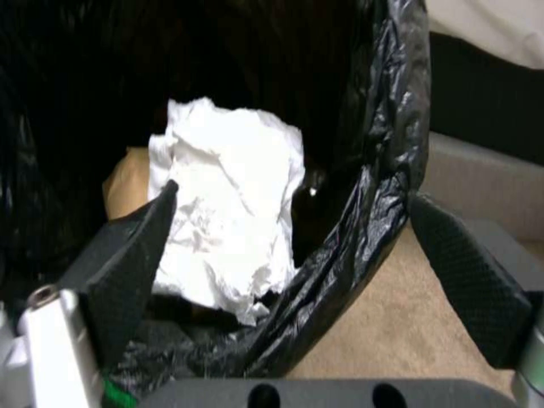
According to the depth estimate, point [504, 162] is 0.539 m from the camera.
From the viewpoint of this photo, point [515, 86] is 0.480 m away.
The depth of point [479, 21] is 0.417 m.
